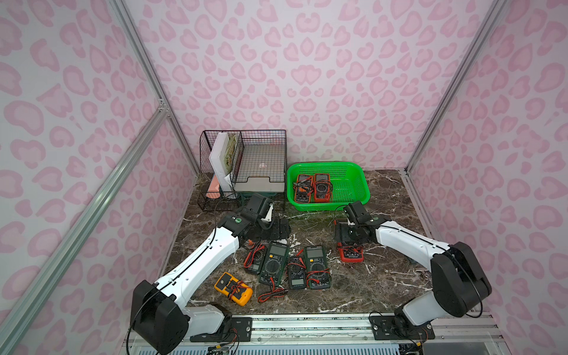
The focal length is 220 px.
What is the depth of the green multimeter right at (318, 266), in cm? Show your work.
Actual size ≈ 16.7 cm
Opposite edges: (316, 245), (319, 288)
Size in the image = √((319 − 316)² + (288 − 245)²) = 43 px
Distance from the camera = focal length × actual size ÷ size in the image = 220 × 16.7 ÷ 43 = 85.4 cm
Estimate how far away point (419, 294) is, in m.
0.821
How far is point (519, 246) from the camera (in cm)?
68.2
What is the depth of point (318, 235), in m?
0.983
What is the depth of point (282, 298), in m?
0.815
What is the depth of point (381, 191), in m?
1.134
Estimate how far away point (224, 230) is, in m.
0.532
